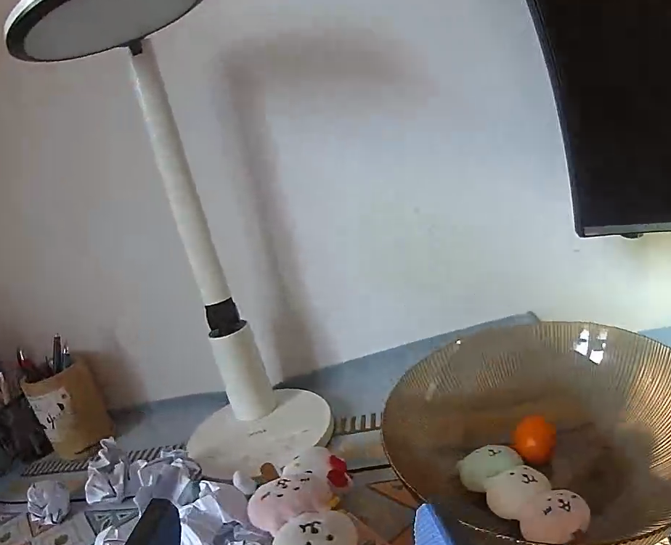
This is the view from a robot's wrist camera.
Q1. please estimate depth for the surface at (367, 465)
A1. It's 372 millimetres away.

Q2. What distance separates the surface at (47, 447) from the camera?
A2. Around 516 millimetres.

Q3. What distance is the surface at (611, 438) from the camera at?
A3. Roughly 321 millimetres.

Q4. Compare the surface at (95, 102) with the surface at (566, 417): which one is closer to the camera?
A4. The surface at (566, 417), by the look of it.

